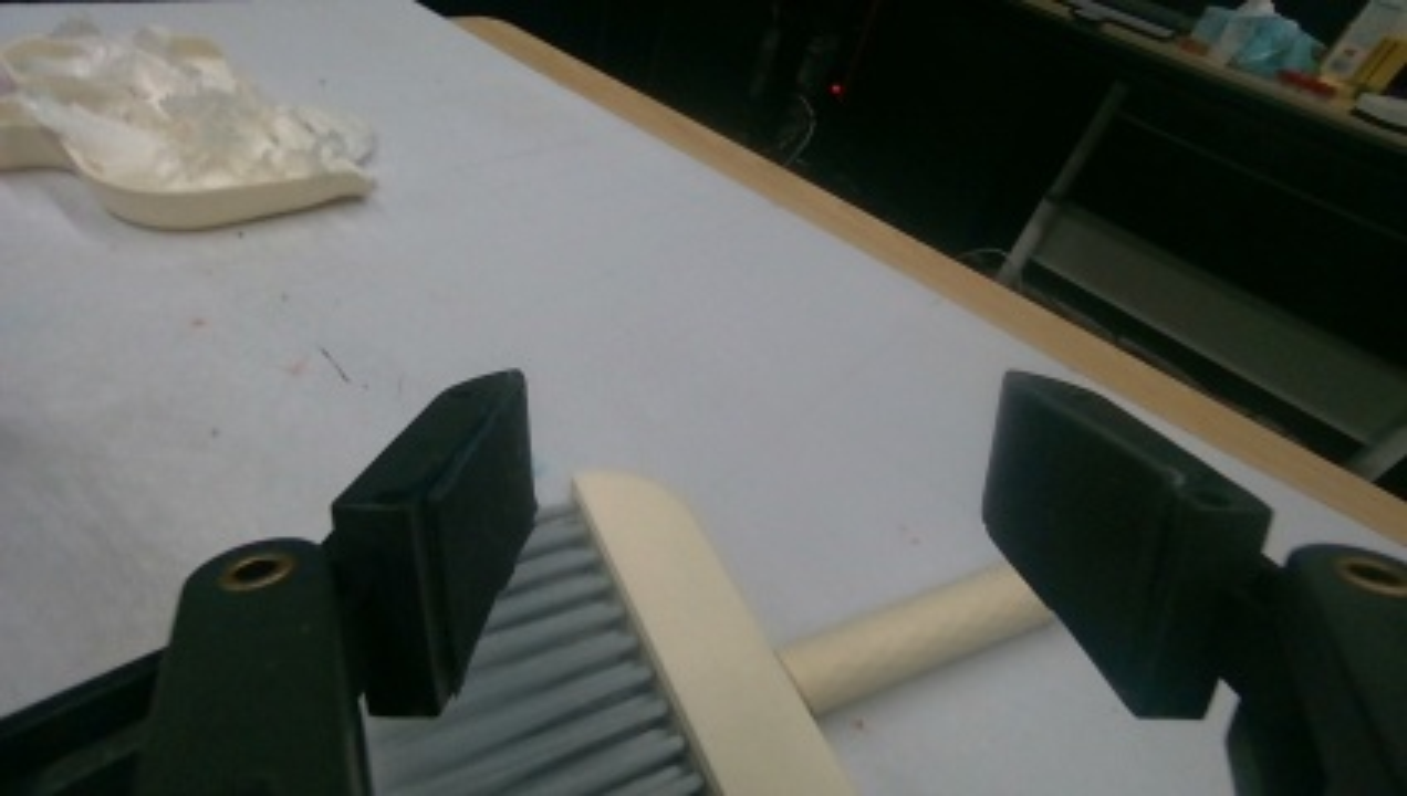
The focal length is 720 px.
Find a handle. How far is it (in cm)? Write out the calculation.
Position in the image: (914, 638)
Endpoints: (902, 600), (930, 671)
Size in pixels = sqrt((930 - 902)^2 + (671 - 600)^2) = 76 px
Actual size ≈ 2.2 cm
Depth = focal length * actual size / size in pixels = 720 * 2.2 / 76 = 20.8 cm
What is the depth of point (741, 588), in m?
0.231
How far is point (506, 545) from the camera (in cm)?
9.0
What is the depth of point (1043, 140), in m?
1.456
